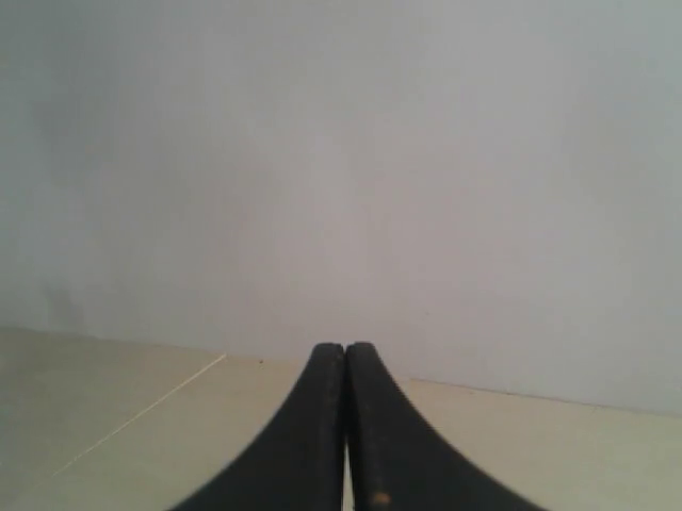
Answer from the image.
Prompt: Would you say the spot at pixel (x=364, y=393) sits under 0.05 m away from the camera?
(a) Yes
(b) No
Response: (b)

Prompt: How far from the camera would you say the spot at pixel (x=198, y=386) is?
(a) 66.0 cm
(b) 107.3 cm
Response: (b)

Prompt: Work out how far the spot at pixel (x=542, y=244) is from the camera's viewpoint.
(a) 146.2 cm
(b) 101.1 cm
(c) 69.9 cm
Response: (c)

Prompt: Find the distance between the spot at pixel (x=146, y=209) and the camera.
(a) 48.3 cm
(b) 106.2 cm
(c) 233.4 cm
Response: (b)

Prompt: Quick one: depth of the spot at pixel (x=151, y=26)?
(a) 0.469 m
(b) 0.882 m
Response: (b)

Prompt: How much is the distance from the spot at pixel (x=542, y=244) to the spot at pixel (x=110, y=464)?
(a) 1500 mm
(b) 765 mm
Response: (b)

